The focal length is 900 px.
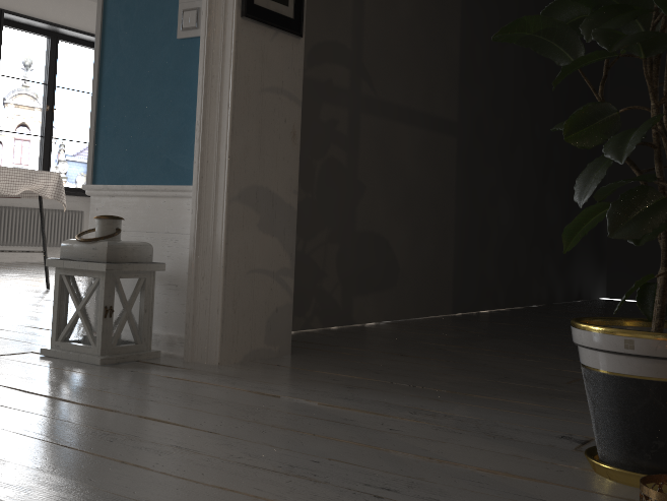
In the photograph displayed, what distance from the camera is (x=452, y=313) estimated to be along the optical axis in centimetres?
559

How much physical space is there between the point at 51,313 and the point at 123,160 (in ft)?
4.52

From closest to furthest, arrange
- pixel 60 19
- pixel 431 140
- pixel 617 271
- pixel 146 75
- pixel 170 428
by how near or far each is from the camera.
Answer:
pixel 170 428 < pixel 146 75 < pixel 431 140 < pixel 617 271 < pixel 60 19

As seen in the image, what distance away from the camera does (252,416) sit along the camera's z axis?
7.30ft

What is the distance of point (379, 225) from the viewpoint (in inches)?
188

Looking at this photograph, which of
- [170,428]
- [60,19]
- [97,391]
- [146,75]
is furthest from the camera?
[60,19]

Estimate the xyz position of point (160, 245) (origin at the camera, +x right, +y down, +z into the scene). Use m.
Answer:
(-0.62, -0.02, 3.18)

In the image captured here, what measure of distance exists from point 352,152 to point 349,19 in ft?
2.20

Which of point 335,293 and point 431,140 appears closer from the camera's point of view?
point 335,293

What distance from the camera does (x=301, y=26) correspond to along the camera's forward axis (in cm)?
329

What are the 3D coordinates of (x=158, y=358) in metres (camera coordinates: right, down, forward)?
(-0.60, 0.37, 3.09)

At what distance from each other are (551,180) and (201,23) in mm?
4561

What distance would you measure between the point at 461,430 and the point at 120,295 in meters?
1.27

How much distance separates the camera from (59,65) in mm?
47974

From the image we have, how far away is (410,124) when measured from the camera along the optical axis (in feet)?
16.5

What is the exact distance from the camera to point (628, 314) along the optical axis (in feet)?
21.1

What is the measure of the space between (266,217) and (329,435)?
4.13 ft

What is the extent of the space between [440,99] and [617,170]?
352 cm

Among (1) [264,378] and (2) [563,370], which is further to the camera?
(2) [563,370]

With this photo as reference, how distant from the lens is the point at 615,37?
1657 millimetres

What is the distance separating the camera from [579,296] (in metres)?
7.69

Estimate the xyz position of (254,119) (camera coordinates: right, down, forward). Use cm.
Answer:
(-28, -46, 310)

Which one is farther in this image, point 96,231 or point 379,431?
point 96,231
